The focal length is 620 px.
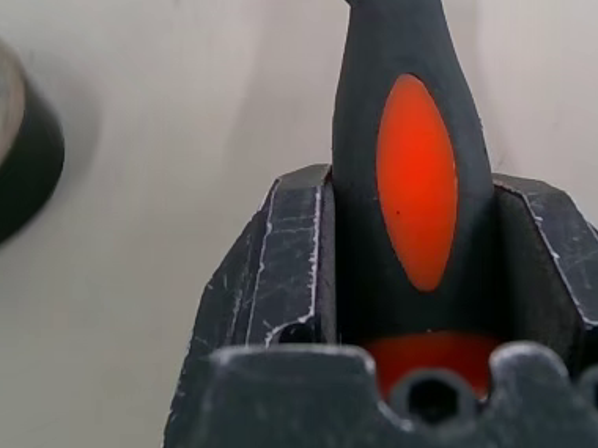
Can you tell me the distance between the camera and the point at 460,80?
0.296 feet

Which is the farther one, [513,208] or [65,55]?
[65,55]

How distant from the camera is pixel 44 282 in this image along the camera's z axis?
0.124m

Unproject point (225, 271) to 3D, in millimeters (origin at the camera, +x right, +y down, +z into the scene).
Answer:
(-8, 5, 74)

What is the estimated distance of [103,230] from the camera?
0.420 feet

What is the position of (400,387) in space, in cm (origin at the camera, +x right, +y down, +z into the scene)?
(1.0, 1.5, 6.0)

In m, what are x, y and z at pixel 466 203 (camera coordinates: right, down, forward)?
(0.023, -0.003, 0.082)

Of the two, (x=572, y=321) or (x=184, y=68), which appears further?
(x=184, y=68)

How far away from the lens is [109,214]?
13.0cm

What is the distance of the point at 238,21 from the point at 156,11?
21 mm

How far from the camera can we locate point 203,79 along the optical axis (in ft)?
0.470

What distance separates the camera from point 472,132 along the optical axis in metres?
0.086

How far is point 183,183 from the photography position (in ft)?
0.428

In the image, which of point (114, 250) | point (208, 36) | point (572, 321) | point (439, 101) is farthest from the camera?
point (208, 36)

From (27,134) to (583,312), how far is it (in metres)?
0.110

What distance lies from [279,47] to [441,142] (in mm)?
72

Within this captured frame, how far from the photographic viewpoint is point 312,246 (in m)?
0.072

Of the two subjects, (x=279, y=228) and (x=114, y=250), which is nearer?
(x=279, y=228)

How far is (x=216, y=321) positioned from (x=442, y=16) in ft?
0.202

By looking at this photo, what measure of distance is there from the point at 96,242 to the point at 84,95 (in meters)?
0.039

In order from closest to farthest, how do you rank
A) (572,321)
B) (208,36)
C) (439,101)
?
(572,321), (439,101), (208,36)

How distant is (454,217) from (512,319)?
1.5cm

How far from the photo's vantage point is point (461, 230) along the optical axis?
3.20 inches
